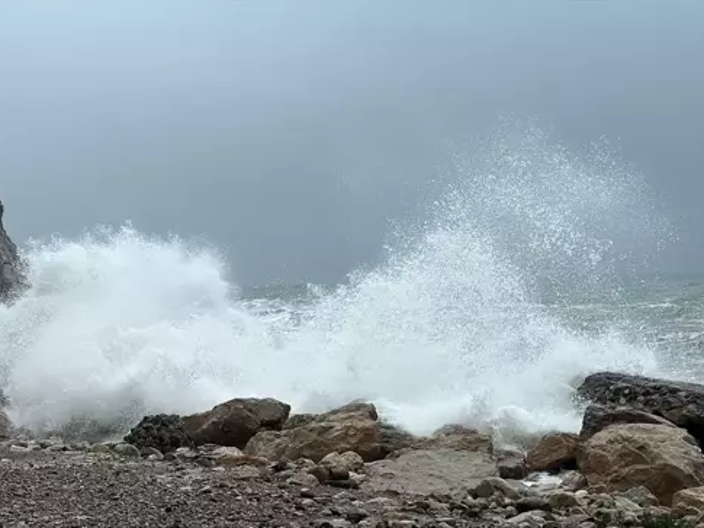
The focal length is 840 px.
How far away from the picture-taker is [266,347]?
14399 mm

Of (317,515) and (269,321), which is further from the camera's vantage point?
(269,321)

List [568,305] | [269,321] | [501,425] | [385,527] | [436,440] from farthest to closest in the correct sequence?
[568,305] → [269,321] → [501,425] → [436,440] → [385,527]

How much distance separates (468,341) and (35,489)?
8.78 m

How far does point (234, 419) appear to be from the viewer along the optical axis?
9.51 m

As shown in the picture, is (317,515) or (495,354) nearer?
(317,515)

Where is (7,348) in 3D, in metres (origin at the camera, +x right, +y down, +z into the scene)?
(-5.93, 1.47, 14.16)

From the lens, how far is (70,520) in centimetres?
484

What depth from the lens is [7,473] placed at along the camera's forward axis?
6.61 metres

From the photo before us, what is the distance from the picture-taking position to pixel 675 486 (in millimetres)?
7122

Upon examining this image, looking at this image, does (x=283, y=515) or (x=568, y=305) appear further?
(x=568, y=305)

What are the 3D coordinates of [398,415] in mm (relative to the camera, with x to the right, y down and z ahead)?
(617, 2026, 11206)

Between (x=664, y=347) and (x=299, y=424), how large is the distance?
10480mm

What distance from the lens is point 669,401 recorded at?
9294 millimetres

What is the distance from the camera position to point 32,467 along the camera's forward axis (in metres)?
6.92

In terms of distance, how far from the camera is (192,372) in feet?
41.7

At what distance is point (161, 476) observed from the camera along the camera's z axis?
6.58m

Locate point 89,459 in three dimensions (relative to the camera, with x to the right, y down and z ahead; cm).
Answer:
(-238, 177, 746)

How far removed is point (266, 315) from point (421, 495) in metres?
15.0

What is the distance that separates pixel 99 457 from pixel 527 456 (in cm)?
426

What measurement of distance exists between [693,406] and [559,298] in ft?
50.9

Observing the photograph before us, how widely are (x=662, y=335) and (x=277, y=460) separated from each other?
1349 cm

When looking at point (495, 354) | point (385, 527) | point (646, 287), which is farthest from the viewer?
point (646, 287)
